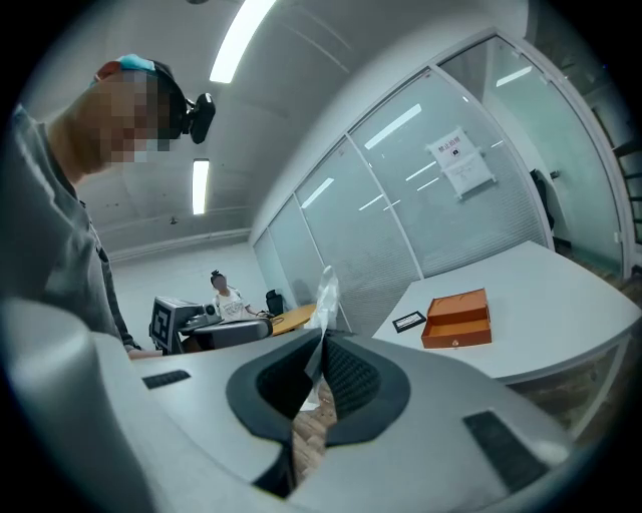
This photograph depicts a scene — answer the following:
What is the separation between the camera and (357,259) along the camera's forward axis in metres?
1.625

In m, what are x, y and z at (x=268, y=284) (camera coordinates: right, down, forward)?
(-1.260, 0.711, 3.452)

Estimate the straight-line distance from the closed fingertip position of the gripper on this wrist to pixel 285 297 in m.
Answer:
3.081

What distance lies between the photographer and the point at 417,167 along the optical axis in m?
1.022

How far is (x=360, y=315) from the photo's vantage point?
174.3 centimetres

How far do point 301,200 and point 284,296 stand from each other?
76.27 inches

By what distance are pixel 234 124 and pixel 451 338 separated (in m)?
3.220

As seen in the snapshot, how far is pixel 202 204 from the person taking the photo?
2.040 meters

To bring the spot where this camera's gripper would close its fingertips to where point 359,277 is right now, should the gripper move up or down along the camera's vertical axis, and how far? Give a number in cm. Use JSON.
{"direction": "down", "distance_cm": 20.3}

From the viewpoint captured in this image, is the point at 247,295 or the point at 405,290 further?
the point at 247,295

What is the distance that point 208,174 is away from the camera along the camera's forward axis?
7.714 feet

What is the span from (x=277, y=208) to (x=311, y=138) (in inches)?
48.78

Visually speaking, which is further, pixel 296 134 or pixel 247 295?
pixel 247 295

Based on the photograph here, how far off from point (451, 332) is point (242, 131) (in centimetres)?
326.2

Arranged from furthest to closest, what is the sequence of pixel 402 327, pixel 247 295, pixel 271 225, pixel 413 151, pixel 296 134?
pixel 247 295 > pixel 271 225 > pixel 296 134 > pixel 413 151 > pixel 402 327

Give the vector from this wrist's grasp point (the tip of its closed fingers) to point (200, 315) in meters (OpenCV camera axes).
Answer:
(-0.182, 0.042, 0.083)

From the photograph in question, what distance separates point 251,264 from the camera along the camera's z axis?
3.590 m

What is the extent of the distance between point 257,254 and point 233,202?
1471mm

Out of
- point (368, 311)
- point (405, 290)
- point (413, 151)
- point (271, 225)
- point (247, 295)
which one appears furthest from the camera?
point (247, 295)

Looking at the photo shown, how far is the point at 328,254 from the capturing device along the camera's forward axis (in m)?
1.913

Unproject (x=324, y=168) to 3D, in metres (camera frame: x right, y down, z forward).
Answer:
(0.037, -1.026, 1.674)

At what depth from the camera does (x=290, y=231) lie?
237.9 centimetres

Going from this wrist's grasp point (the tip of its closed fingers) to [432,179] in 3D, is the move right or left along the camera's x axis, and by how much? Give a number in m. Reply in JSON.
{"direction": "right", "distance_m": 0.890}

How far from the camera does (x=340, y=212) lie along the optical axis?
1.658 m

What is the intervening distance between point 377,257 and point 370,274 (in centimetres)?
20.9

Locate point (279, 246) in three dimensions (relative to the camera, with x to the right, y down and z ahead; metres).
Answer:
(-0.772, -0.133, 2.721)

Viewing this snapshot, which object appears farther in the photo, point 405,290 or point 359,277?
point 359,277
